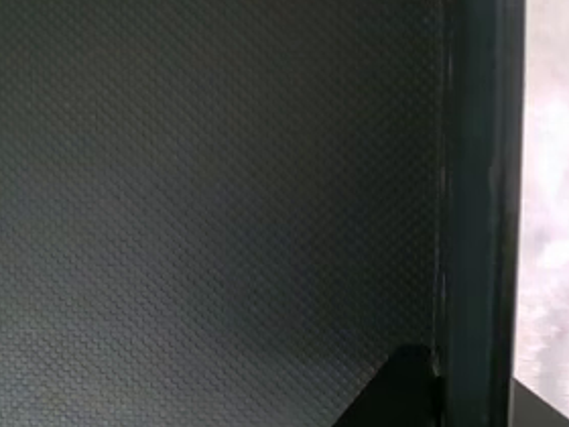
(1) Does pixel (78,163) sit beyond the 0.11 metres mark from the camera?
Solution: Yes.
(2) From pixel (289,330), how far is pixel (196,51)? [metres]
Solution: 0.063 metres.
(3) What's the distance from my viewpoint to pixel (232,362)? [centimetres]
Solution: 17.8 centimetres.
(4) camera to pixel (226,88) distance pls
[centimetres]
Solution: 17.2 centimetres.
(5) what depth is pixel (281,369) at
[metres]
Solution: 0.175 metres.
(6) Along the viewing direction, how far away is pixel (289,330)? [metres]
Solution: 0.174 metres.
